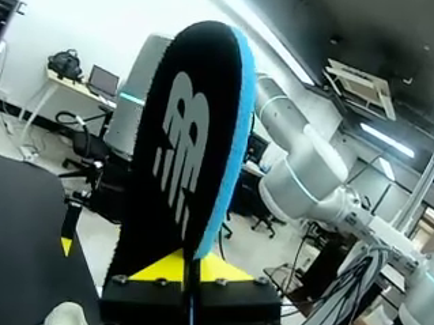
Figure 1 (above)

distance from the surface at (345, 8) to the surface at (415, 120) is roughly 2.66 m
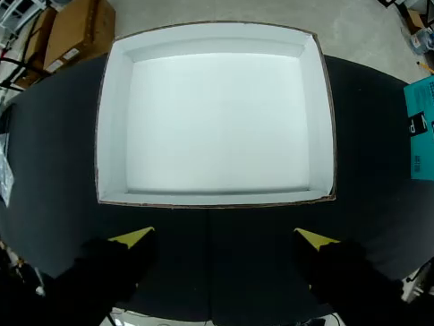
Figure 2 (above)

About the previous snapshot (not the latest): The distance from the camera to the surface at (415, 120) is 4.61 m.
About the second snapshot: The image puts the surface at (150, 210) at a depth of 0.36 m.
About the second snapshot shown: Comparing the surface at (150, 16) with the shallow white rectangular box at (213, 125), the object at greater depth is the surface at (150, 16).
